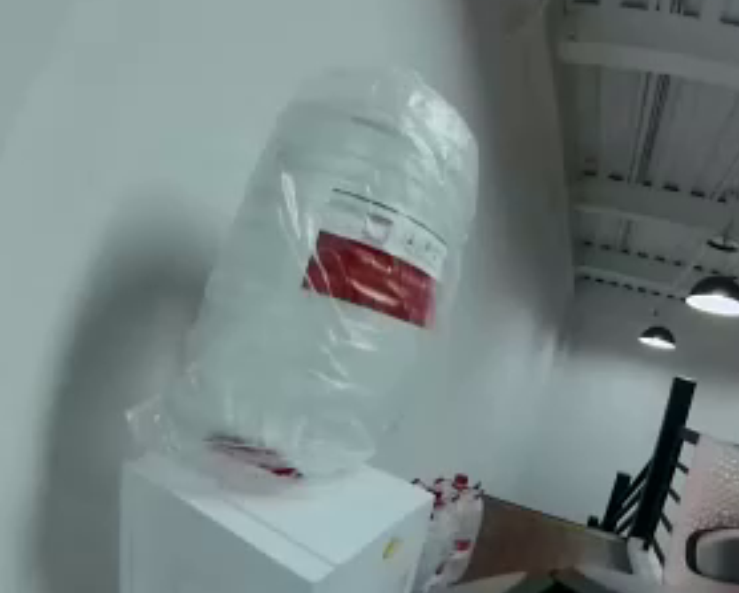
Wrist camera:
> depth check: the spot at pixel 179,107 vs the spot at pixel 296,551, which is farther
the spot at pixel 179,107
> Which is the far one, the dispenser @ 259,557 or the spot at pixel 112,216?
the spot at pixel 112,216
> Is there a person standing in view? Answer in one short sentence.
No, there is no person in view.
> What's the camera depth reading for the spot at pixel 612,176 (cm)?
321.9cm
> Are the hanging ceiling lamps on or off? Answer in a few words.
They are on.
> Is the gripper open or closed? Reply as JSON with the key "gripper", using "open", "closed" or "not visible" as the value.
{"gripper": "not visible"}
